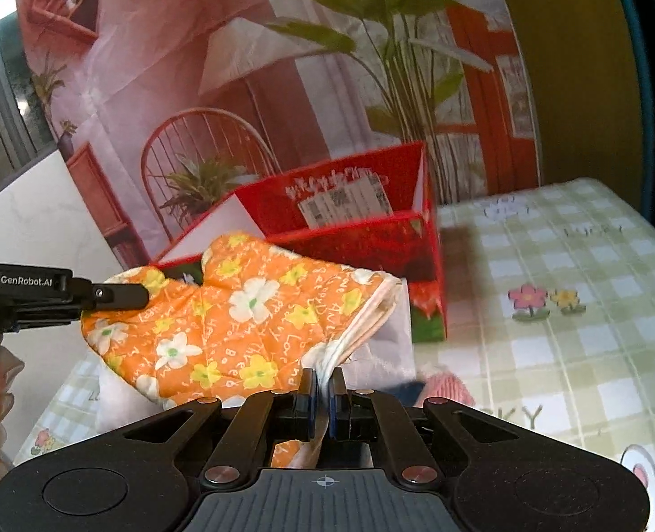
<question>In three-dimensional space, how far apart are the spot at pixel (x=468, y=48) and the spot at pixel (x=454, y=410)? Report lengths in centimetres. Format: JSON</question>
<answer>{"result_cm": 56.8}</answer>
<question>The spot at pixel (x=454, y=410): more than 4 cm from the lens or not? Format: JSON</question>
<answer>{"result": true}</answer>
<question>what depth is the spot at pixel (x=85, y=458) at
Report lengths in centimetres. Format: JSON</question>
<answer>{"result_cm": 4.7}</answer>
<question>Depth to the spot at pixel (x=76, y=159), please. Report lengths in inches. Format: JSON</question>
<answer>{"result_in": 31.3}</answer>
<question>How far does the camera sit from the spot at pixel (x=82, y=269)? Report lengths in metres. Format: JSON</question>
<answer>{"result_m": 1.004}</answer>
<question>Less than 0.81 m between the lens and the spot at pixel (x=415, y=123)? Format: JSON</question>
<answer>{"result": true}</answer>
